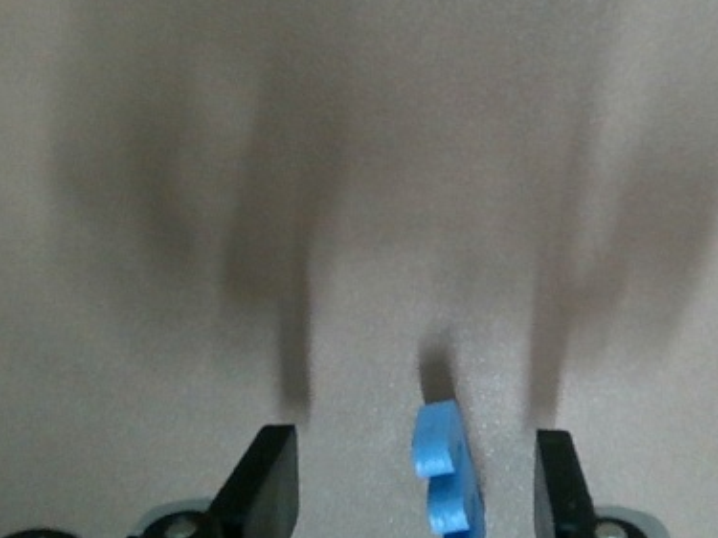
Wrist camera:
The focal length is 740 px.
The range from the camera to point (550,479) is 13.7cm.
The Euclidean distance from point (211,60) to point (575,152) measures 7.9cm.
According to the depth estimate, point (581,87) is 14.7cm from the camera.
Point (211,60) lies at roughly 15.7cm from the camera.
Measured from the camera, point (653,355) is 16.3cm away.
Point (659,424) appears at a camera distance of 16.7cm.
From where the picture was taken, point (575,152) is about 15.1cm away.
